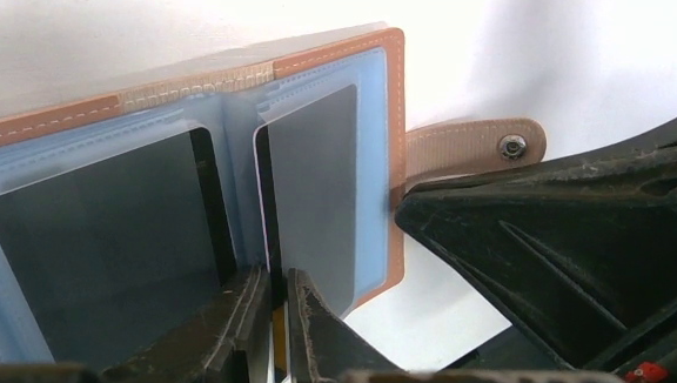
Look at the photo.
lens-to-point <469, 289> distance	26.5 cm
point <474, 277> depth value	17.8 cm
line length point <113, 351> to point <230, 183>	5.7 cm
direct distance point <469, 289>–point <474, 277>	9.1 cm
point <230, 183> vs point <51, 214> nearer	point <51, 214>
